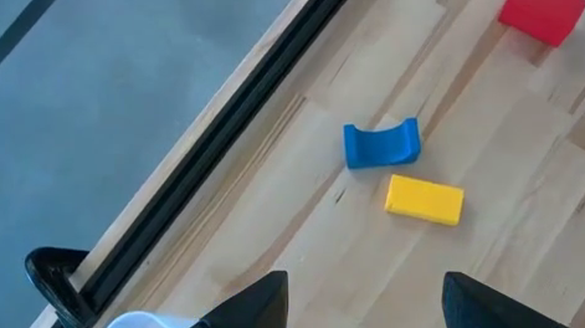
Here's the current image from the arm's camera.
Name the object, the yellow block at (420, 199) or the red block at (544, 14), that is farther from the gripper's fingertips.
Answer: red block
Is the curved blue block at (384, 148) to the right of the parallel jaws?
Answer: yes
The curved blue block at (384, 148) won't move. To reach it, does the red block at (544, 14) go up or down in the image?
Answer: down
